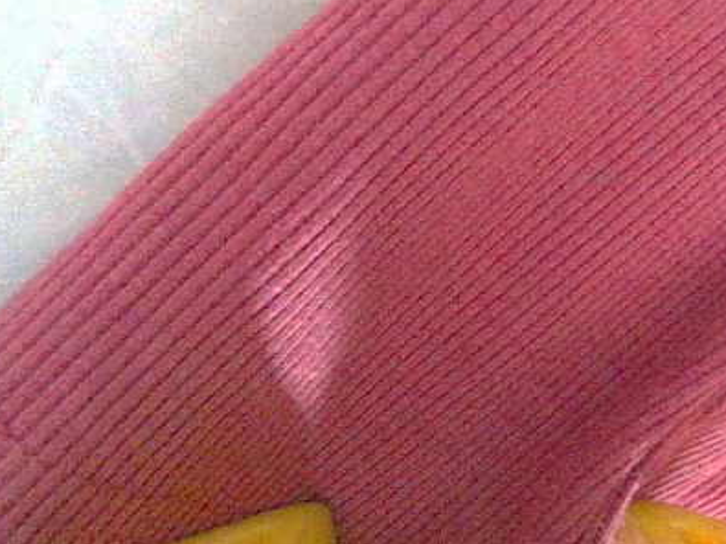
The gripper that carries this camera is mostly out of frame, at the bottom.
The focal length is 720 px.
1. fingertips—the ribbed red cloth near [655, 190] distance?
5.0 centimeters
